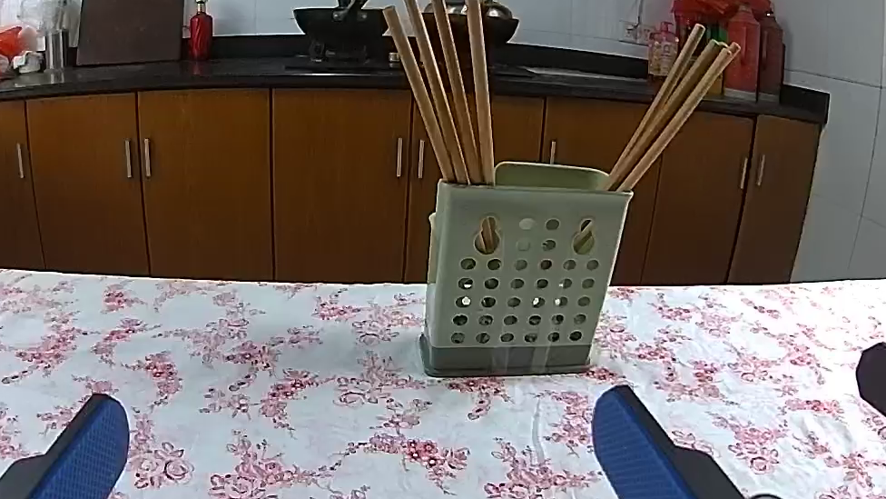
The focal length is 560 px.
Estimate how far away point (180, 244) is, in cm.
154.9
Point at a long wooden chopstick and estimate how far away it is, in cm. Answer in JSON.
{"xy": [698, 96], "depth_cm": 29.2}
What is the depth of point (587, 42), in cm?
192.4
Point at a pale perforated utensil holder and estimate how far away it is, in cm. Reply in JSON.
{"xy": [522, 253], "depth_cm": 35.2}
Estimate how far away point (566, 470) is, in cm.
28.7
